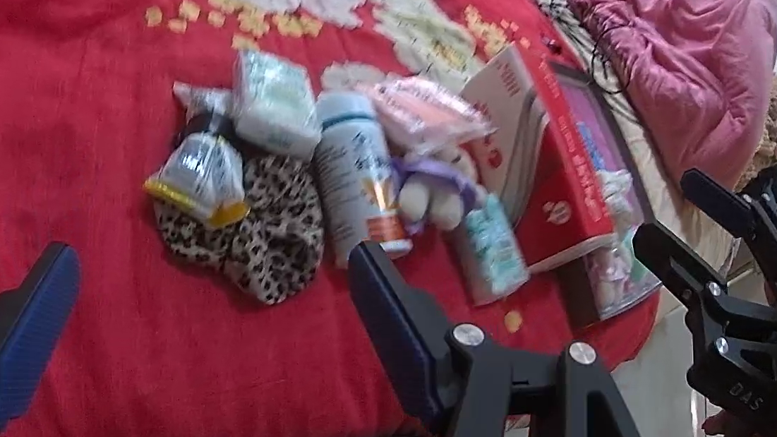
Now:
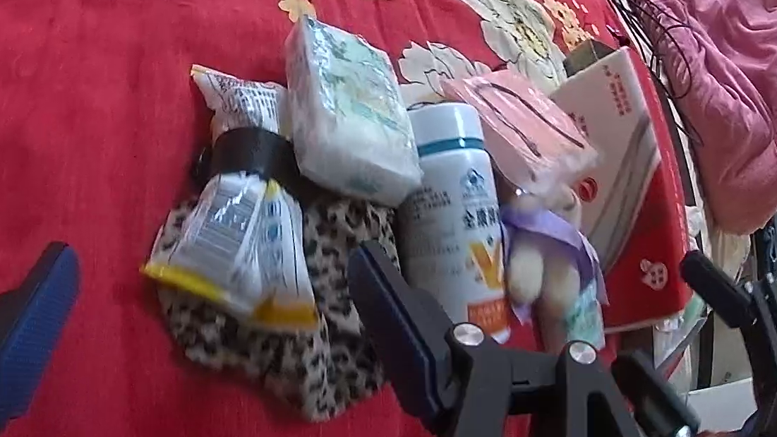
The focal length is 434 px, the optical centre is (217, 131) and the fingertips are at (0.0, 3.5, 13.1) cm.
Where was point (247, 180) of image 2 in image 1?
[205, 137]
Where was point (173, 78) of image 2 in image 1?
[161, 90]
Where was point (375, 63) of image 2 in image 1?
[291, 73]
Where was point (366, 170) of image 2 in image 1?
[279, 131]
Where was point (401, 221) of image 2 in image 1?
[318, 172]
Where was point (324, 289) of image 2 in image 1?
[261, 211]
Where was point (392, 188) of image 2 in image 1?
[300, 144]
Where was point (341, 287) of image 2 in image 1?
[273, 209]
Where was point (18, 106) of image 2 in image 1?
[64, 109]
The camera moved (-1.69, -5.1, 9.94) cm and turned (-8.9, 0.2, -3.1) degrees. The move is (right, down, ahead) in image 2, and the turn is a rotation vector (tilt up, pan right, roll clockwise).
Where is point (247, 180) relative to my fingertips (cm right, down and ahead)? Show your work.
Same point in image 1: (205, 137)
Lens distortion: small
Corrected for the turn = (205, 137) rotated by (8.9, -0.2, 3.1) degrees = (205, 68)
Parallax in y = 68 − 180 = -112 px
Pixels from centre = 68 − 131 = -63 px
Depth = (focal length × move down − pixels from centre × move ahead) ÷ parallax = (434 × (-5.1) − (-63) × 9.94) ÷ (-112) = (-2213.4 − (-626.22)) ÷ (-112) = -1587.18 ÷ (-112) = 14.2 cm
Right of the camera = (x − centre x) × depth ÷ focal length = (247 − 217) × 14.2 ÷ 434 = 1.0 cm
Down from the camera = (y − centre y) × depth ÷ focal length = (180 − 131) × 14.2 ÷ 434 = 1.6 cm
From the fingertips = (right, down, depth) − fingertips = (1.0, 1.6, 14.2) − (0.0, 3.5, 13.1) = (1.0, -1.9, 1.1) cm
If I closed now, would that point be between the fingertips? maybe
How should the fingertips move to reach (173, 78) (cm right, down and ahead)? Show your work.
Same point in image 1: (161, 90)
Lens distortion: small
Corrected for the turn = (161, 90) rotated by (8.9, -0.2, 3.1) degrees = (162, 17)
Parallax in y = 17 − 78 = -61 px
Pixels from centre = 17 − 131 = -114 px
Depth = (focal length × move down − pixels from centre × move ahead) ÷ parallax = (434 × (-5.1) − (-114) × 9.94) ÷ (-61) = (-2213.4 − (-1133.16)) ÷ (-61) = -1080.24 ÷ (-61) = 17.7 cm
Right of the camera = (x − centre x) × depth ÷ focal length = (173 − 217) × 17.7 ÷ 434 = -1.8 cm
Down from the camera = (y − centre y) × depth ÷ focal length = (78 − 131) × 17.7 ÷ 434 = -2.2 cm
From the fingertips = (right, down, depth) − fingertips = (-1.8, -2.2, 17.7) − (0.0, 3.5, 13.1) = (-1.8, -5.7, 4.6) cm
If I closed now, would that point be between the fingertips? no
